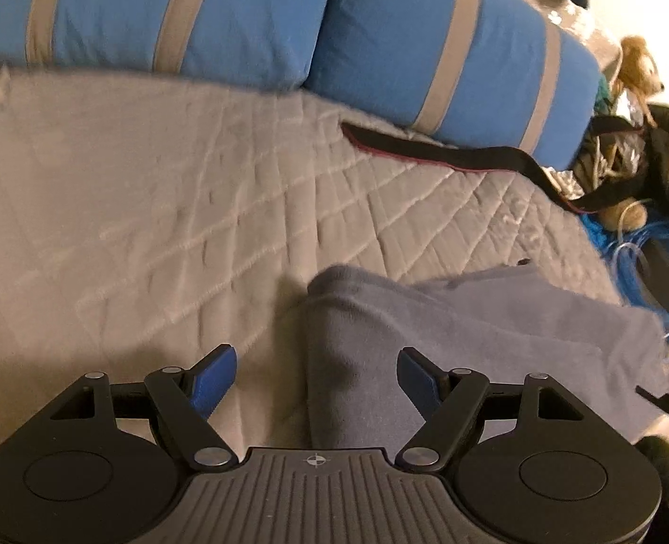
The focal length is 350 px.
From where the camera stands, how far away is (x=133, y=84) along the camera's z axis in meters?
0.352

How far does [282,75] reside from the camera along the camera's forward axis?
422mm

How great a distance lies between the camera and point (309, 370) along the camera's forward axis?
7.45 inches

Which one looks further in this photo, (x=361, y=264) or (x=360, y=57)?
(x=360, y=57)

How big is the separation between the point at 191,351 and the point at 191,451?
137 millimetres

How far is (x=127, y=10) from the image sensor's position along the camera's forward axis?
29.1 cm

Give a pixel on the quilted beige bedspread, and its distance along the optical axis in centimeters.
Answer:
(129,199), 24.2 centimeters

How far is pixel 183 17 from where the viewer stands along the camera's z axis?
328mm

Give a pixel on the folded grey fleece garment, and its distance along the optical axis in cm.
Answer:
(436,345), 22.7 cm

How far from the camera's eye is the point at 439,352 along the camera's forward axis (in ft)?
0.740

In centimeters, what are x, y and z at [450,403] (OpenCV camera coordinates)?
(3.1, 3.4, 8.5)

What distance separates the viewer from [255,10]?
0.354 m

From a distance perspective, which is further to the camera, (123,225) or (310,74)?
(310,74)

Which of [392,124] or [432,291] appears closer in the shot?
[432,291]

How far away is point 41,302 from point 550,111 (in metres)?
0.772

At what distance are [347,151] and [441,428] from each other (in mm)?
382

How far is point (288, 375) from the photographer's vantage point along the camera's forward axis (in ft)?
0.653

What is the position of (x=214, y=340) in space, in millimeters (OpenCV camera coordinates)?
(-70, 40, 196)

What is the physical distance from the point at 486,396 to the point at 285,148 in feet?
1.051
